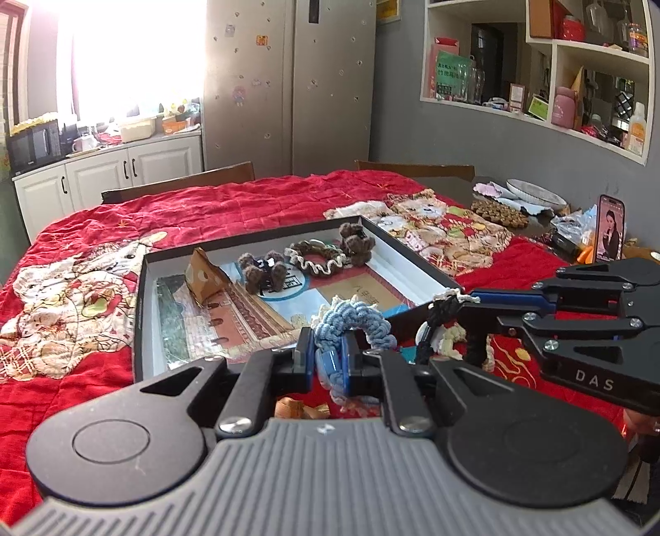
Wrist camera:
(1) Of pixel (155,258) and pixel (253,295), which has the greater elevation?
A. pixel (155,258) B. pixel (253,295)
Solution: A
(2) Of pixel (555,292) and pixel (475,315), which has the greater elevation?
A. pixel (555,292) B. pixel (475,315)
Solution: A
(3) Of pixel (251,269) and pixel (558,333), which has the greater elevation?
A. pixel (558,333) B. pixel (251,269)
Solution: A
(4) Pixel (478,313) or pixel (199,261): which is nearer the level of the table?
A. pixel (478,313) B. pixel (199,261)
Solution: B
